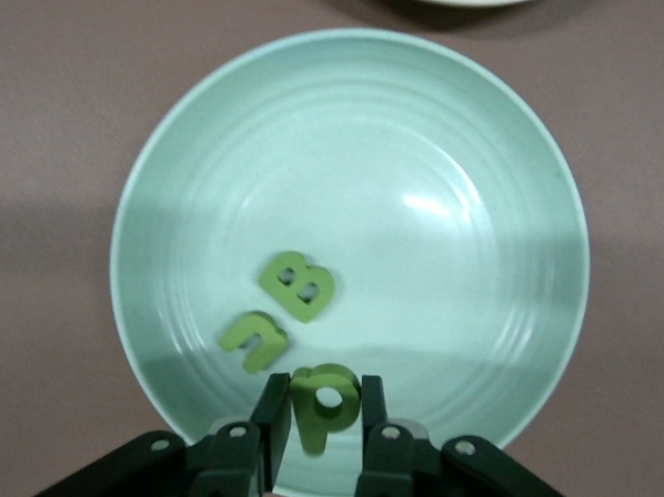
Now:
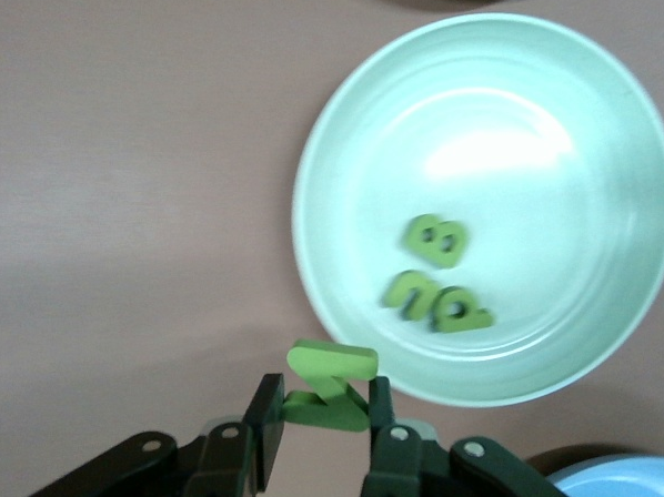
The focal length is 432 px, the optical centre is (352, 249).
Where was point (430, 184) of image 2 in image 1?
[309, 218]
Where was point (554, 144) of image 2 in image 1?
[467, 211]
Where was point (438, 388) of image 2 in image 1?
hidden
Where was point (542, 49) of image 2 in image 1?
[472, 97]
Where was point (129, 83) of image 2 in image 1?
out of view
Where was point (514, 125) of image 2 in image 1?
[425, 177]
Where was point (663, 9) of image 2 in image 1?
[626, 94]
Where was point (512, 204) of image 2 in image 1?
[401, 267]
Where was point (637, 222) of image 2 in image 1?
[538, 326]
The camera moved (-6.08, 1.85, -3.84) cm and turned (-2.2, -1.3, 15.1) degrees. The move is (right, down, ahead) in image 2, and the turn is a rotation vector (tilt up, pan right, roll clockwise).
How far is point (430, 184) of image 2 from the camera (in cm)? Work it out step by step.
In image 1: (309, 218)
Lens distortion: small
With the camera's turn undone = (309, 218) rotated by (2.2, 1.3, -15.1) degrees = (310, 213)
Shift in x = 310 - 430 = -120 px
Pixels from centre = 310 - 352 = -42 px
Depth = (focal length · move right - pixels from centre · move ahead) / shift = (432 · (-6.08) - (-42) · (-3.84)) / (-120) = (-2626.56 - 161.28) / (-120) = -2787.84 / (-120) = 23.2 cm
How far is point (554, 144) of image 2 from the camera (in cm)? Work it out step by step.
In image 1: (467, 211)
Lens distortion: small
With the camera's turn undone = (467, 211) rotated by (2.2, 1.3, -15.1) degrees = (462, 164)
Shift in x = 462 - 554 = -92 px
Pixels from centre = 462 - 352 = 110 px
Depth = (focal length · move right - pixels from centre · move ahead) / shift = (432 · (-6.08) - 110 · (-3.84)) / (-92) = (-2626.56 - (-422.4)) / (-92) = -2204.16 / (-92) = 24.0 cm
